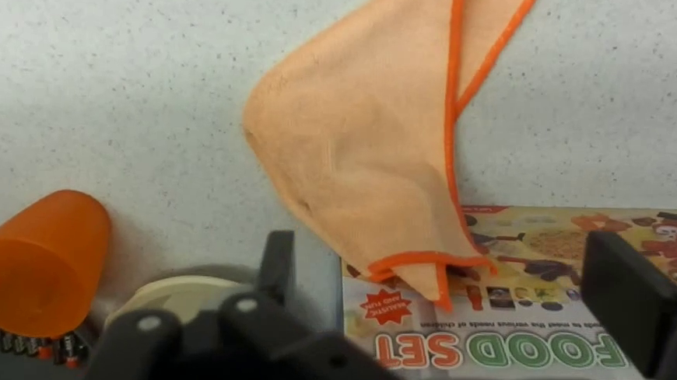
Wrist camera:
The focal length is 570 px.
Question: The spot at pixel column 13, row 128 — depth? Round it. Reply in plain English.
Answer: In this image, the depth of the spot at pixel column 13, row 128 is roughly 15 inches.

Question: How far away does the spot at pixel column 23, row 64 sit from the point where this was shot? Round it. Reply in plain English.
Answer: Judging by eye, the spot at pixel column 23, row 64 is 14 inches from the camera.

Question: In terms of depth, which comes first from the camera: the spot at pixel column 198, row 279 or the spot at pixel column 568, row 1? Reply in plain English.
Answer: Of the spot at pixel column 198, row 279 and the spot at pixel column 568, row 1, the camera is closer to the spot at pixel column 568, row 1.

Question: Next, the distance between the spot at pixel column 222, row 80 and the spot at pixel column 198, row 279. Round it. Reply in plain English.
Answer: The real-world distance between the spot at pixel column 222, row 80 and the spot at pixel column 198, row 279 is approximately 5 inches.

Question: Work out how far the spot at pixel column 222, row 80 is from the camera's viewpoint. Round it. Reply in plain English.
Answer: The distance between the lens and the spot at pixel column 222, row 80 is 14 inches.

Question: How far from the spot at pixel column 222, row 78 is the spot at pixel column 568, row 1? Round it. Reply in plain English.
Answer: The spot at pixel column 222, row 78 lies at a distance from the spot at pixel column 568, row 1 of about 8 inches.

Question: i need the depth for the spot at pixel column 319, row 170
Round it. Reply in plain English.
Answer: The camera sees the spot at pixel column 319, row 170 at a depth of 15 inches.

